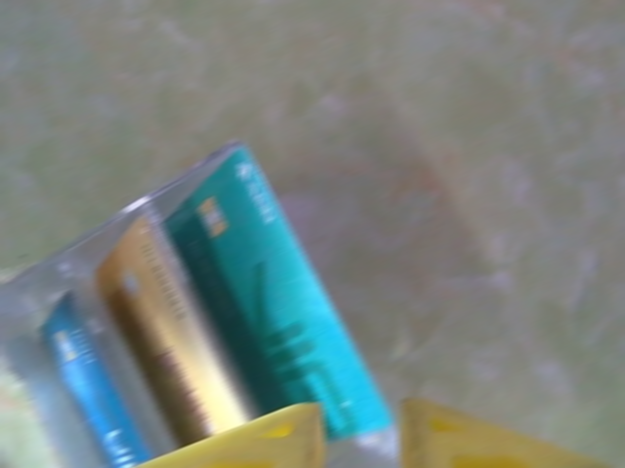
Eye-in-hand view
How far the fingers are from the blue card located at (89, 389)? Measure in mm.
Around 119 mm
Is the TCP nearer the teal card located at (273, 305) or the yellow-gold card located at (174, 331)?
The teal card
